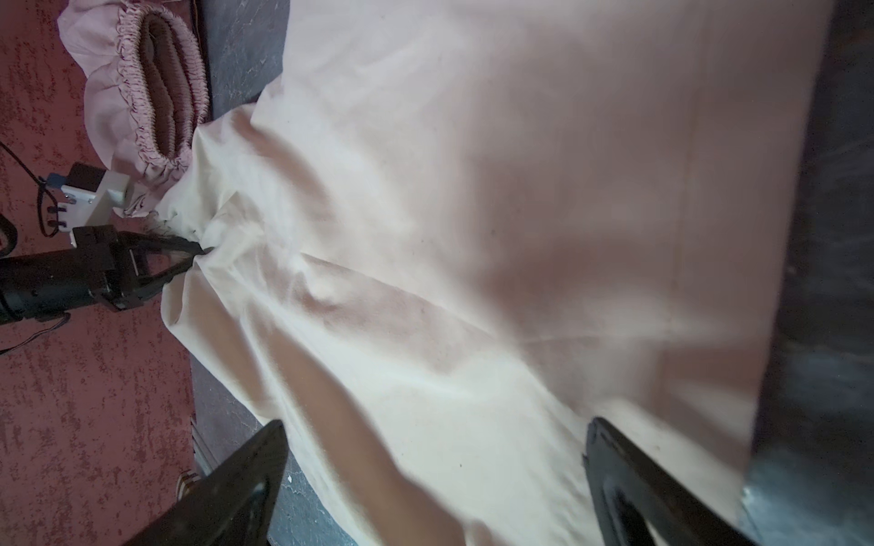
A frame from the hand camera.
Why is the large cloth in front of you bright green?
The large cloth isn't green; it's a pale pinkish-cream colour.
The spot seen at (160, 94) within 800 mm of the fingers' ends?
yes
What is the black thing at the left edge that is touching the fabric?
Another robot arm's gripper
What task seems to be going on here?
A large piece of pale fabric is being handled by robot arms, probably to fold or spread it out.
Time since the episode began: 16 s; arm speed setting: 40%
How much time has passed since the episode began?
16 seconds
